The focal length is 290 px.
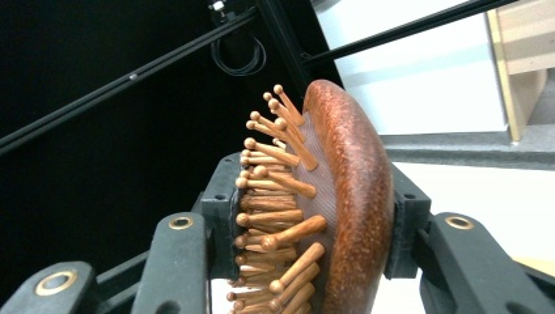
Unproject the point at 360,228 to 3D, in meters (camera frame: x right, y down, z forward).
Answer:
(0.019, 0.017, 0.066)

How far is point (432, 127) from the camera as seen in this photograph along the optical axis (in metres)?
1.446

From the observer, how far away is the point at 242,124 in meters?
1.428

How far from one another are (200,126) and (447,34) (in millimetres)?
1119

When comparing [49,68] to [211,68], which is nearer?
[49,68]

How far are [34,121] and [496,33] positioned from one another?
169.0cm

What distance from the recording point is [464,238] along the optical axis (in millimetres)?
67

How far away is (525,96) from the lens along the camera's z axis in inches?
50.51

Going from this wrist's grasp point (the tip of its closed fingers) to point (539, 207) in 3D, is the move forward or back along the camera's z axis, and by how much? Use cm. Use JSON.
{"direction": "forward", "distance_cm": 20.4}

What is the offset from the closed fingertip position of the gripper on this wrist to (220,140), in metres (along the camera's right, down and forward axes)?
(-0.279, -0.083, 1.256)

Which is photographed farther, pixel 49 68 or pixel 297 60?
pixel 297 60

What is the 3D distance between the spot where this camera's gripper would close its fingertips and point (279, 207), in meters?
0.023

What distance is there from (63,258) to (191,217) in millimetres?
1274

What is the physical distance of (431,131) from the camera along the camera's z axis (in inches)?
57.75

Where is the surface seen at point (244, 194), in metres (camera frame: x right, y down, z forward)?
(-0.011, 0.013, 0.095)

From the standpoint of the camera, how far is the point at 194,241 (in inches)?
2.65

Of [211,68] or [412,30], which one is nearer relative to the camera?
[412,30]

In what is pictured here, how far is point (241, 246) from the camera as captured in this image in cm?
8.4

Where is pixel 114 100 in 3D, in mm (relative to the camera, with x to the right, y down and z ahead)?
(-623, -217, 1087)

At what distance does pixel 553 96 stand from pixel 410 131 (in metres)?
0.664

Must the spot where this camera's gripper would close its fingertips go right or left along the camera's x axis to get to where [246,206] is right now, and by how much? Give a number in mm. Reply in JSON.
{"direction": "left", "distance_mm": 18}

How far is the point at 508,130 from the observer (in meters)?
1.254

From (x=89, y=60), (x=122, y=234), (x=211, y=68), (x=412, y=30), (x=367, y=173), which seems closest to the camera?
(x=367, y=173)

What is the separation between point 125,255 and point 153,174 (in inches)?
13.50

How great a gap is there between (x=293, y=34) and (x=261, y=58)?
0.645 feet

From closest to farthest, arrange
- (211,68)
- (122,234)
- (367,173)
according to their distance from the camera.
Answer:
1. (367,173)
2. (122,234)
3. (211,68)

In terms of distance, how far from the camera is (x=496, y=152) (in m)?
1.266
